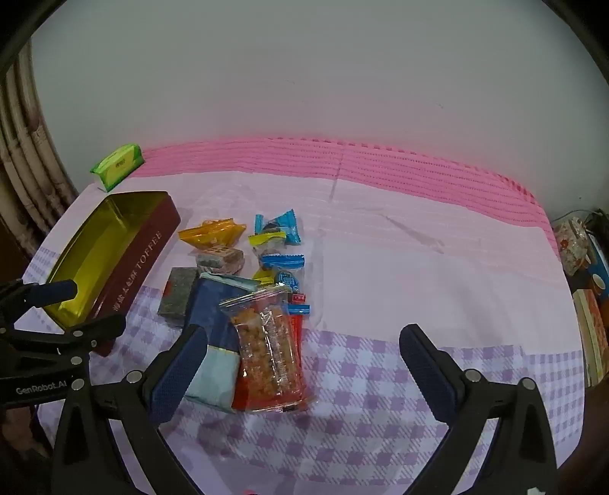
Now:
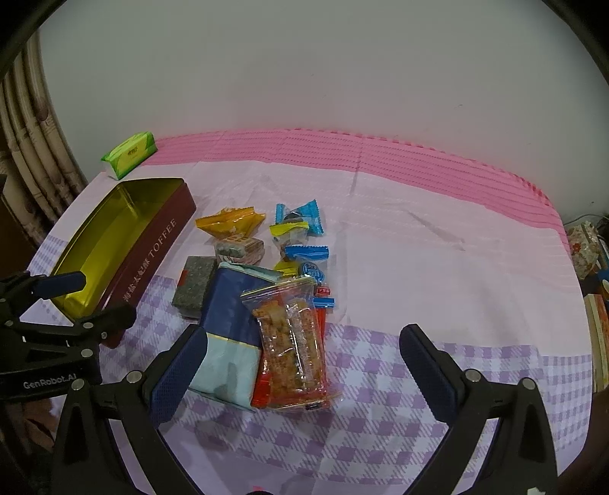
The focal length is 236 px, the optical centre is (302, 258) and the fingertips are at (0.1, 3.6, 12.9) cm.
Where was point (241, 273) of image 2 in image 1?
[220, 283]
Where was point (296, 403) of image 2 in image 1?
[272, 406]
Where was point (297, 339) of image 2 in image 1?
[272, 345]
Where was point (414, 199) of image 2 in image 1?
[393, 204]
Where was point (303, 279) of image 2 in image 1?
[278, 287]
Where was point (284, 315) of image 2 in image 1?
[259, 322]
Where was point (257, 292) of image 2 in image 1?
[234, 301]
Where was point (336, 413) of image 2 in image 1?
[314, 415]
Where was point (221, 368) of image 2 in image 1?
[204, 373]
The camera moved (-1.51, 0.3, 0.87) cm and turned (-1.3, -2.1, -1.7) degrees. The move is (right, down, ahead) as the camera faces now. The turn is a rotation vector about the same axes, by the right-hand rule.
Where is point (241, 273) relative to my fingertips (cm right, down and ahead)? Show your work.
Match in image 1: (220, 283)
Lens distortion: too large to triangulate
Depth ≈ 19.8 cm
Right of the camera ≈ -5.3 cm
Down from the camera ≈ 1.3 cm
From the fingertips = (right, down, depth) − fingertips = (-5.3, 1.3, 19.8) − (0.1, 3.6, 12.9) = (-5.4, -2.3, 6.9) cm
If I closed now, would that point be between the fingertips? no
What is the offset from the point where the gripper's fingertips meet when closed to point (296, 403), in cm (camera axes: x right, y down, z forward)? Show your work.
Match in image 1: (272, 406)
Lens distortion: too large to triangulate
Depth ≈ 15.0 cm
Right of the camera ≈ -0.5 cm
Down from the camera ≈ 10.7 cm
From the fingertips = (right, down, depth) − fingertips = (-0.5, 10.7, 15.0) − (0.1, 3.6, 12.9) = (-0.6, 7.1, 2.1) cm
If I closed now, would that point be between the fingertips? no
